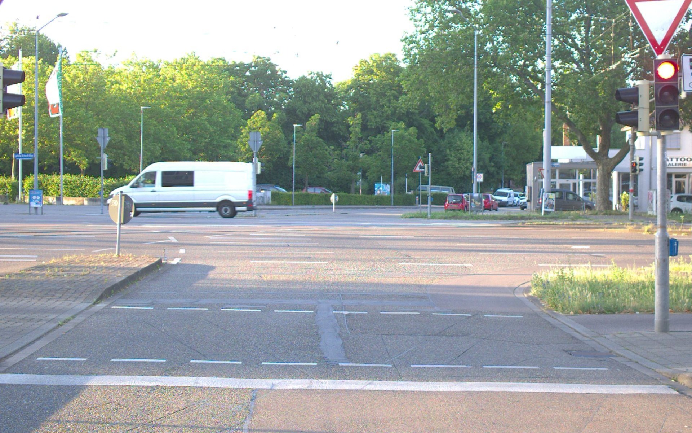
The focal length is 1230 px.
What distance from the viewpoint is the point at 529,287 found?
20.6m

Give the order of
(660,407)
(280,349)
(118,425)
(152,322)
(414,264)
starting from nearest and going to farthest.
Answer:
(118,425)
(660,407)
(280,349)
(152,322)
(414,264)

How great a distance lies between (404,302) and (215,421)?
928 cm

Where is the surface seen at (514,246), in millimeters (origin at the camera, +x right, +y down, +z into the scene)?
(4275, 856, 30925)

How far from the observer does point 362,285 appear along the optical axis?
2027cm

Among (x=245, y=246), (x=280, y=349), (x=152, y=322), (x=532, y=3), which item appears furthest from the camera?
(x=532, y=3)

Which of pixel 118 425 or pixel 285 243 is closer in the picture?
pixel 118 425

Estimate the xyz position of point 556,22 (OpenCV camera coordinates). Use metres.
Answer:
(11.17, -9.90, 64.86)

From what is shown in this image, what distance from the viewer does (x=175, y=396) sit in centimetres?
954

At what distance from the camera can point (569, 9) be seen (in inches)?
2590

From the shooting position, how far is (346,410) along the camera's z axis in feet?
29.6

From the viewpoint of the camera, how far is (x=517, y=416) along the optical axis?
29.2 feet

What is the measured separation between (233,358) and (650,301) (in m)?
7.58

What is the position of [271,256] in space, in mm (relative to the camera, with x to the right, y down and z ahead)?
(-1533, 945, 26371)

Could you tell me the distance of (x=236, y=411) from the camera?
29.2 feet

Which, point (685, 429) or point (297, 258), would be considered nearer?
point (685, 429)

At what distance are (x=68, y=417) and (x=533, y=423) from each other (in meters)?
3.23

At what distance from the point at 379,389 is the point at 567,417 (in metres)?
1.74

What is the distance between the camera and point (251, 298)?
17.4 meters

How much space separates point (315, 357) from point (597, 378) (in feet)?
8.91

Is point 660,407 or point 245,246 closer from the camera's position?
point 660,407

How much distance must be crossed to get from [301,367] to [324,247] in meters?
18.5

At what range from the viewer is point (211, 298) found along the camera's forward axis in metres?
17.3
